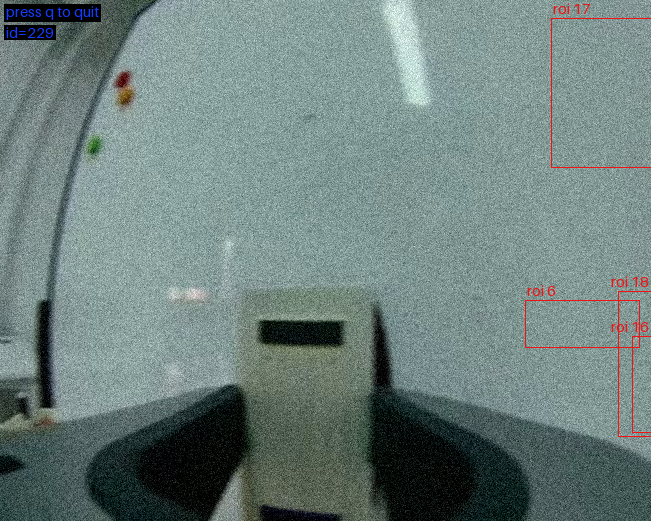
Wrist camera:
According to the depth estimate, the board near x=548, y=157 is 96 millimeters from the camera.
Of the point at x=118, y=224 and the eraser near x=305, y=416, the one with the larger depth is the point at x=118, y=224.
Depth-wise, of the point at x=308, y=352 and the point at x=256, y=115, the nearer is the point at x=308, y=352.
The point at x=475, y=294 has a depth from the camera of 103 millimeters.
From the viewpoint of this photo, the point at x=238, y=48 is 183 millimeters away.
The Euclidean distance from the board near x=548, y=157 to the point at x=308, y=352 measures 133 millimeters.
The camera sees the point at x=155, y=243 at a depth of 183 millimeters.
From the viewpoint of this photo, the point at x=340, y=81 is 140 millimeters away.
